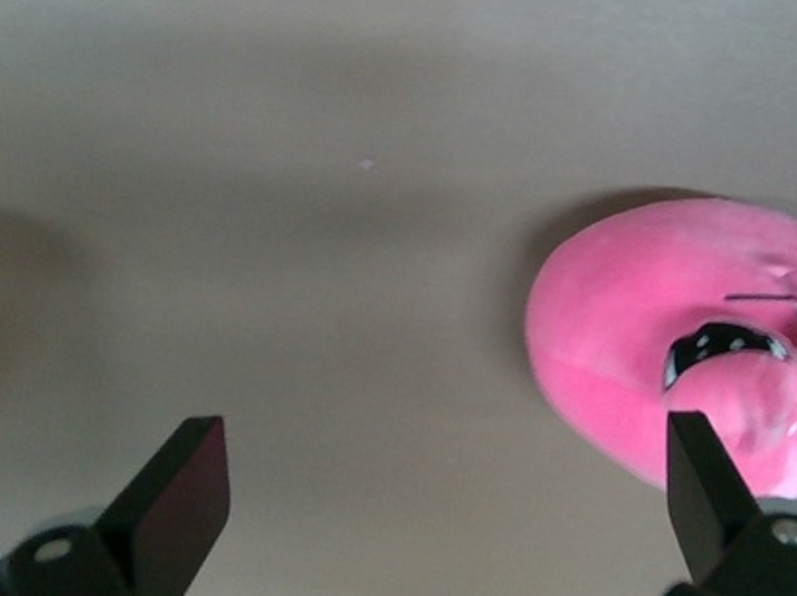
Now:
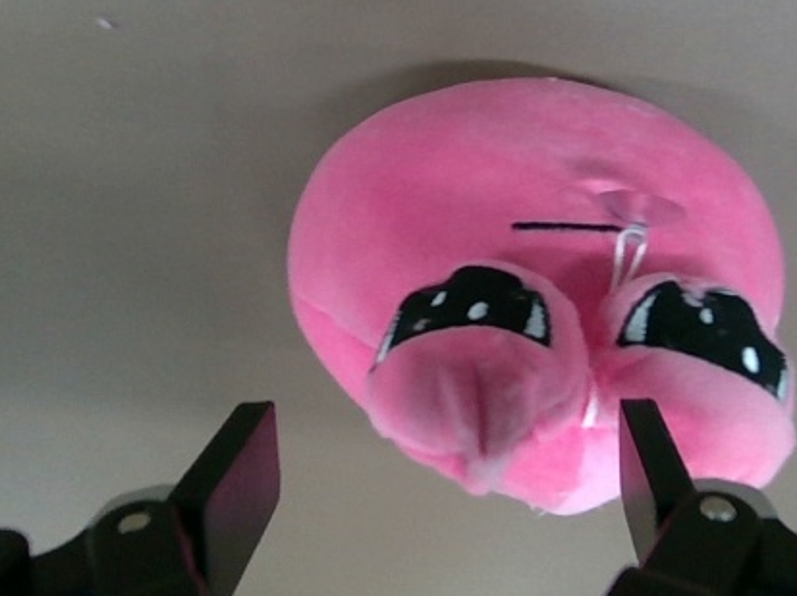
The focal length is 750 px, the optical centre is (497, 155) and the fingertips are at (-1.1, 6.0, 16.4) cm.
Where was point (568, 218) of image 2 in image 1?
[761, 292]
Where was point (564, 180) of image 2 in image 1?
[752, 266]
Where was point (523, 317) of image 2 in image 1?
[768, 346]
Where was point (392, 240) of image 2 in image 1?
[642, 309]
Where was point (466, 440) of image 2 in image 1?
[754, 419]
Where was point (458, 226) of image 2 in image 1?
[687, 299]
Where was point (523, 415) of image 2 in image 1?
[786, 403]
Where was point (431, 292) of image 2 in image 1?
[690, 339]
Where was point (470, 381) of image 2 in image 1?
[751, 382]
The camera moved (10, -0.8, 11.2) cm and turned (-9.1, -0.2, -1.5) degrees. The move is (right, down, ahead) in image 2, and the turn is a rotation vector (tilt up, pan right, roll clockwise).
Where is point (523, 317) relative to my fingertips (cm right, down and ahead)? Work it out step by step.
In image 1: (768, 346)
Lens distortion: small
Corrected for the turn = (768, 346) rotated by (9.1, 0.2, 1.5) degrees = (760, 230)
Shift in x = 760 - 523 = 237 px
Pixels from centre = 760 - 497 = 263 px
Depth = (focal length * move right - pixels from centre * move ahead) / shift = (750 * 10 - 263 * 11.2) / 237 = (7500 - 2945.6) / 237 = 4554.4 / 237 = 19.2 cm
Right of the camera = (x - centre x) * depth / focal length = (523 - 497) * 19.2 / 750 = 0.7 cm
Down from the camera = (y - centre y) * depth / focal length = (317 - 155) * 19.2 / 750 = 4.1 cm
Offset = (right, down, depth) - fingertips = (0.7, 4.1, 19.2) - (-1.1, 6.0, 16.4) = (1.8, -1.9, 2.8) cm
Would the fingertips close on that exact spot? no
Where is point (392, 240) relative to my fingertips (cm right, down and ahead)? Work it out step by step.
In image 1: (642, 309)
Lens distortion: small
Corrected for the turn = (642, 309) rotated by (9.1, 0.2, 1.5) degrees = (639, 192)
Shift in x = 639 - 392 = 247 px
Pixels from centre = 639 - 497 = 142 px
Depth = (focal length * move right - pixels from centre * move ahead) / shift = (750 * 10 - 142 * 11.2) / 247 = (7500 - 1590.4) / 247 = 5909.6 / 247 = 23.9 cm
Right of the camera = (x - centre x) * depth / focal length = (392 - 497) * 23.9 / 750 = -3.3 cm
Down from the camera = (y - centre y) * depth / focal length = (240 - 155) * 23.9 / 750 = 2.7 cm
Offset = (right, down, depth) - fingertips = (-3.3, 2.7, 23.9) - (-1.1, 6.0, 16.4) = (-2.2, -3.3, 7.5) cm
Would the fingertips close on that exact spot? no
